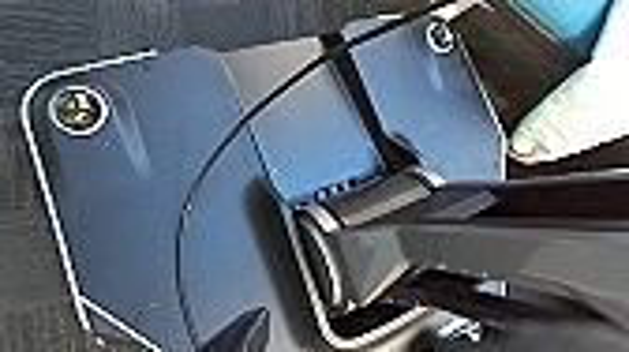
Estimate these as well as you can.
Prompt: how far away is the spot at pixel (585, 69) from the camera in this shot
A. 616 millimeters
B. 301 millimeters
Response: A.

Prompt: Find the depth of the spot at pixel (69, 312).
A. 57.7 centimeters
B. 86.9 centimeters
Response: A.

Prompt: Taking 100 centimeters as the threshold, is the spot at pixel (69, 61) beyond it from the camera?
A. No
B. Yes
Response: A.

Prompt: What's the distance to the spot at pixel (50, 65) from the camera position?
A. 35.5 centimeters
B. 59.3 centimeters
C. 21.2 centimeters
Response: B.

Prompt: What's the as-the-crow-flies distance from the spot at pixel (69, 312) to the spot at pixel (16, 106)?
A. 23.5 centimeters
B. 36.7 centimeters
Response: B.

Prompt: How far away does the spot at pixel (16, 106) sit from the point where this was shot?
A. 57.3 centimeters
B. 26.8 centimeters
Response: A.

